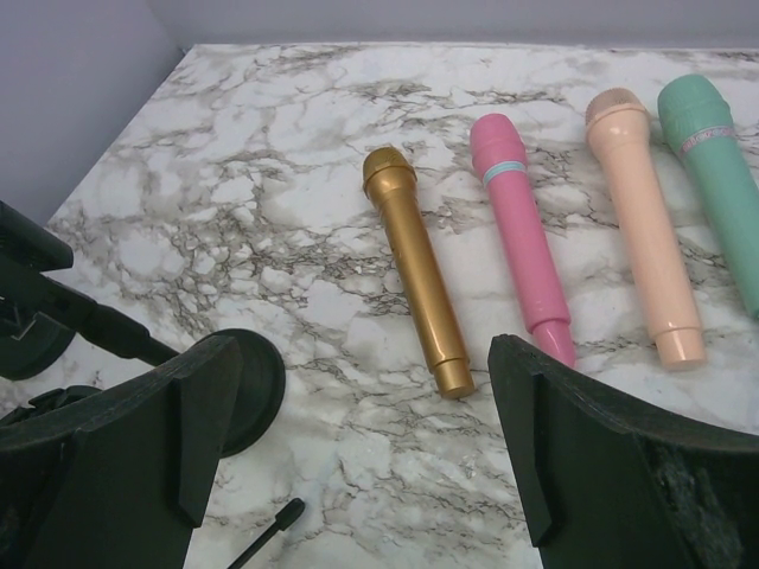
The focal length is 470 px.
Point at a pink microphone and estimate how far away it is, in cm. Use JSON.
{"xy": [520, 231], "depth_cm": 35.2}
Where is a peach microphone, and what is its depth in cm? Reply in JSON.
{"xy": [646, 225], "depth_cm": 32.5}
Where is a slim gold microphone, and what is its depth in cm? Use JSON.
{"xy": [418, 270], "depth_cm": 36.1}
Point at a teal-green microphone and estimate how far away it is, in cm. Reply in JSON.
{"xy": [712, 178], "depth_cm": 33.0}
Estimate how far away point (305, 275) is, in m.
0.433
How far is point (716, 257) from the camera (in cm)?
33.1
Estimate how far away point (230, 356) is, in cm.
14.2
